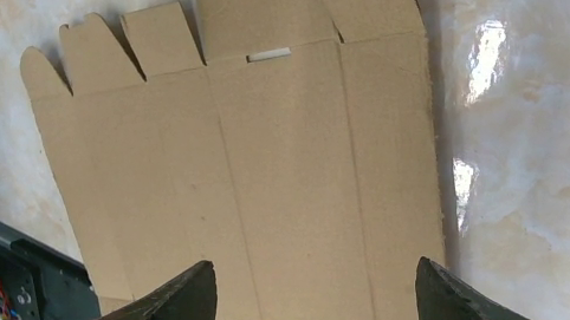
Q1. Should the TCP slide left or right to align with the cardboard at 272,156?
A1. Left.

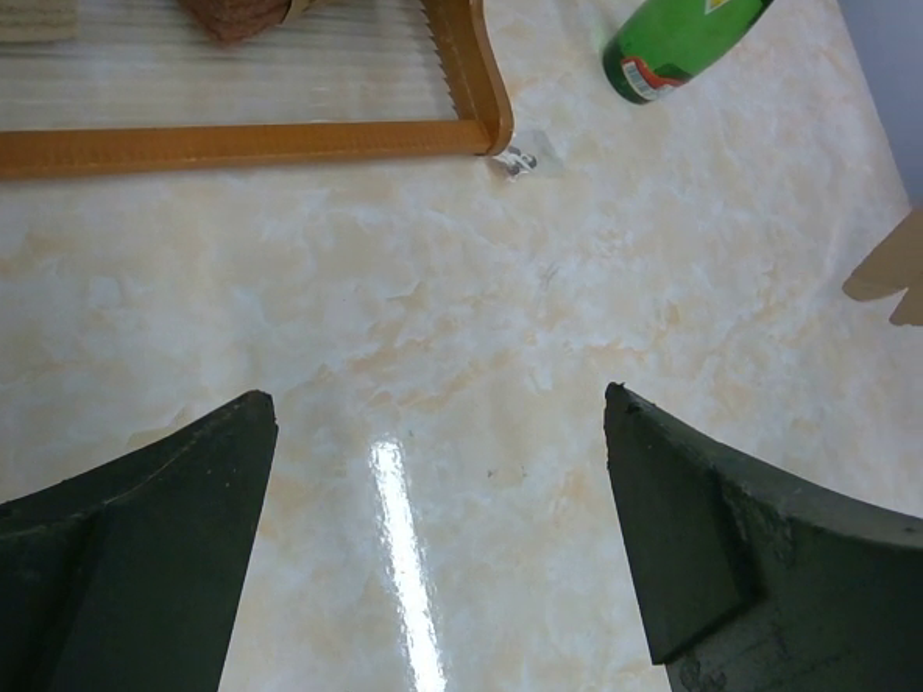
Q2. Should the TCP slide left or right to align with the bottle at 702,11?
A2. Right.

